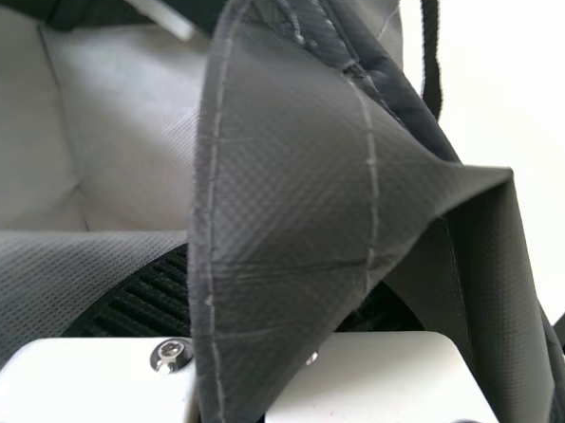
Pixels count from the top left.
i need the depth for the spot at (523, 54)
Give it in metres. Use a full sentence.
From the lens, the spot at (523, 54) is about 0.247m away.
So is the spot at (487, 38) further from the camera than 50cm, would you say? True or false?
False
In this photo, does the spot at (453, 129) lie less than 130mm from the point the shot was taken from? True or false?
False
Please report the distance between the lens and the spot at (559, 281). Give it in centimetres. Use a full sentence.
The distance between the lens and the spot at (559, 281) is 30.6cm.
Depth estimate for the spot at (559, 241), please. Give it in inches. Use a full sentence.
The spot at (559, 241) sits 11.4in from the camera.
